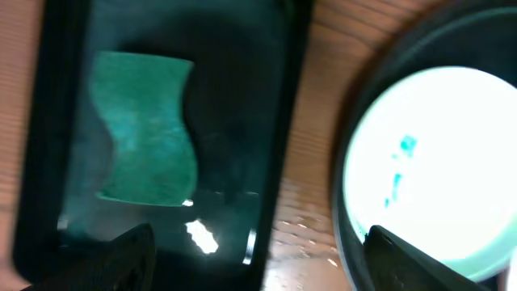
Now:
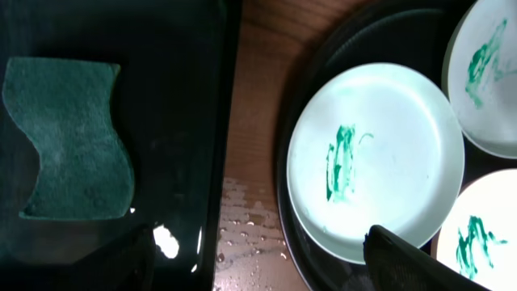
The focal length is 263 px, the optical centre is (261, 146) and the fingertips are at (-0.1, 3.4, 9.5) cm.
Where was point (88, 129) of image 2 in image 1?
[160, 121]
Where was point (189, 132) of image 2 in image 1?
[249, 130]
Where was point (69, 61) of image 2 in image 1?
[149, 57]
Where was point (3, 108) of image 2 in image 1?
[90, 98]
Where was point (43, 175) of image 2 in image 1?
[118, 161]
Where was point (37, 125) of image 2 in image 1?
[118, 115]
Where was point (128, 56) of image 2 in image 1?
[200, 54]
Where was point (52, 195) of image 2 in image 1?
[125, 179]
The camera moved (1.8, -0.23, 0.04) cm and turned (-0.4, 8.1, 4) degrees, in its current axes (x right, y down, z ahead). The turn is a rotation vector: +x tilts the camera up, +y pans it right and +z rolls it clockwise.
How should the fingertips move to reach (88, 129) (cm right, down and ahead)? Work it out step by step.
Match in image 1: (160, 121)
Lens distortion: small
With the camera's turn undone = (160, 121) rotated by (0.4, -8.1, -4) degrees = (113, 126)
Disparity in x = 113 - 88 = 25 px
Pixels from centre = 113 - 261 = -148 px
Depth = (focal length · move right - pixels from centre · move ahead) / disparity = (263 · 1.8 - (-148) · 0.04) / 25 = (473.4 - (-5.92)) / 25 = 479.32 / 25 = 19.2 cm
Right of the camera ≈ -12.8 cm
Down from the camera ≈ -1.2 cm
Offset = (right, down, depth) - fingertips = (-12.8, -1.2, 19.2) - (-0.1, 3.4, 9.5) = (-12.7, -4.6, 9.7) cm
Between the fingers? no
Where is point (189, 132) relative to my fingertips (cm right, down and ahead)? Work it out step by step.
Match in image 1: (249, 130)
Lens distortion: small
With the camera's turn undone = (249, 130) rotated by (0.4, -8.1, -4) degrees = (210, 130)
Disparity in x = 210 - 189 = 21 px
Pixels from centre = 210 - 261 = -51 px
Depth = (focal length · move right - pixels from centre · move ahead) / disparity = (263 · 1.8 - (-51) · 0.04) / 21 = (473.4 - (-2.04)) / 21 = 475.44 / 21 = 22.6 cm
Right of the camera = (x - centre x) · depth / focal length = (189 - 261) · 22.6 / 263 = -6.2 cm
Down from the camera = (y - centre y) · depth / focal length = (132 - 146) · 22.6 / 263 = -1.2 cm
Offset = (right, down, depth) - fingertips = (-6.2, -1.2, 22.6) - (-0.1, 3.4, 9.5) = (-6.1, -4.6, 13.1) cm
Between the fingers? no
